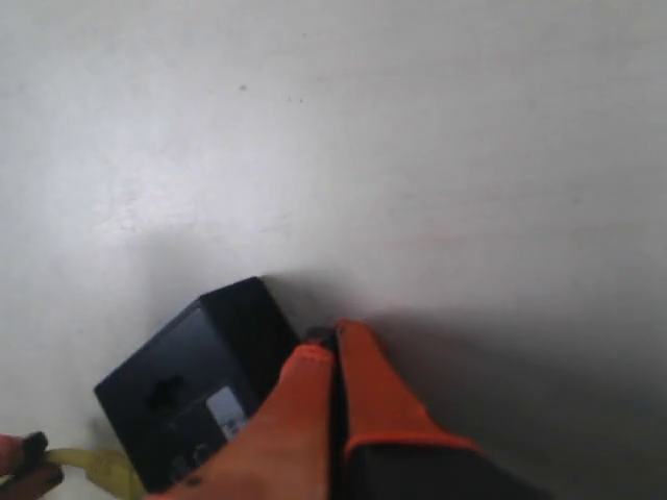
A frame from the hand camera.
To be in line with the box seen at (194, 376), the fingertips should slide 0.034 meters to the left.
